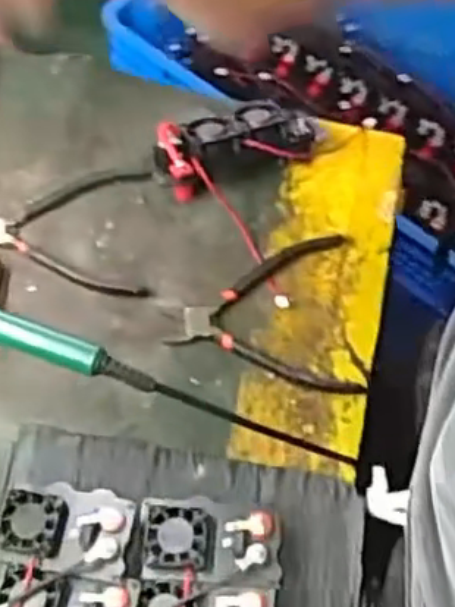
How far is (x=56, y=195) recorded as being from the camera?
693 mm

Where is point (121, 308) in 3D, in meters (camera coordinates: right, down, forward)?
(-0.081, 0.004, 0.665)

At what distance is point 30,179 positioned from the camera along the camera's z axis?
27.73 inches

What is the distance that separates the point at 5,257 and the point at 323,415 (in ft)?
0.863

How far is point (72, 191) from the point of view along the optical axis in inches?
27.47

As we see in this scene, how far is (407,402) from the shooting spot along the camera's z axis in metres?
0.828

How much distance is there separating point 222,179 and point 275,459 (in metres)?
0.224

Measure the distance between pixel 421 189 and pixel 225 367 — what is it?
47.2cm

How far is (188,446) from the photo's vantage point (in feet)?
2.066

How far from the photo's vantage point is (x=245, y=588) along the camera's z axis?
1.880 ft

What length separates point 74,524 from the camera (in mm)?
576

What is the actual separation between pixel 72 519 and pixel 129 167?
0.939ft

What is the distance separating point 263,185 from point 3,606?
0.372 m

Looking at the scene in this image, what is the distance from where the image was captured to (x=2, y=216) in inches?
26.86

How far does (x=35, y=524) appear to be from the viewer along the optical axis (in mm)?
576

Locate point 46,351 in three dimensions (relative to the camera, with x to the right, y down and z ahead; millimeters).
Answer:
(-116, 30, 559)

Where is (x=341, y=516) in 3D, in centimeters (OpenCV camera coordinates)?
(7.6, 14.6, 62.2)

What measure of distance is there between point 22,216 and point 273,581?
0.326 m
